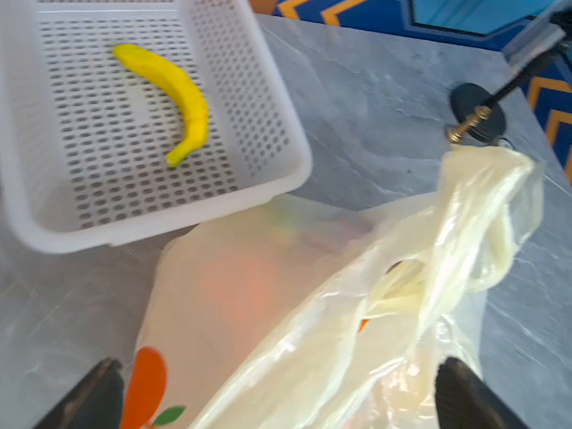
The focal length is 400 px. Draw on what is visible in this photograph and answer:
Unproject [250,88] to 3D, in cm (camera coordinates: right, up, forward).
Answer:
(-4.1, 13.8, 44.1)

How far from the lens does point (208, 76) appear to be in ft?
1.632

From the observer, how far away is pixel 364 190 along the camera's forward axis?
0.543m

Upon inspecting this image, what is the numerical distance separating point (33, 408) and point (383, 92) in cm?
56.7

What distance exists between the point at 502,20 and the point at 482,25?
4.3cm

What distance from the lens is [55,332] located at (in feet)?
1.180

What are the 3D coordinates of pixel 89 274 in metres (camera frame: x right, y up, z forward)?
(-0.186, -0.050, 0.383)

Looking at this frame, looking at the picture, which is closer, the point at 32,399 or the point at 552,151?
the point at 32,399

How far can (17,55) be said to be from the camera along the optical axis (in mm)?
376

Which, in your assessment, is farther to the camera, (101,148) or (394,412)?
(101,148)

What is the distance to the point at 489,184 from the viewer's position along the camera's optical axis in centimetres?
23.3

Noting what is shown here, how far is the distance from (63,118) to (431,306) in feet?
1.296

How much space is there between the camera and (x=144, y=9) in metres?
0.497

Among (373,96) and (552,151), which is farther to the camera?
(552,151)

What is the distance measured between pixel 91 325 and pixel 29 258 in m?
0.081

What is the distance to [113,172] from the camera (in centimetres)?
41.9

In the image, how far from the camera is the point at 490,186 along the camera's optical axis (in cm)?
23.3

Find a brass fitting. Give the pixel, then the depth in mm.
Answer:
[480, 111], 613 mm
